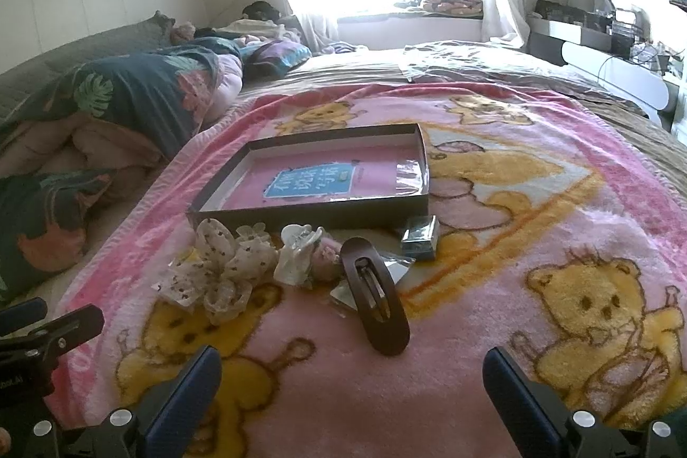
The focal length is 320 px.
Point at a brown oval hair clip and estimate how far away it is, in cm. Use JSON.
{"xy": [368, 276], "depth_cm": 25.9}
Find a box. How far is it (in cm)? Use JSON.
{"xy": [350, 176], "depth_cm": 44.0}
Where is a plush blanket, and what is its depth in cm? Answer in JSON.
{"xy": [572, 259], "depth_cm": 27.1}
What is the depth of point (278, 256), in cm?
30.9
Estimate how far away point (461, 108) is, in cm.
62.7
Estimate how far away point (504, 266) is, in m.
0.28
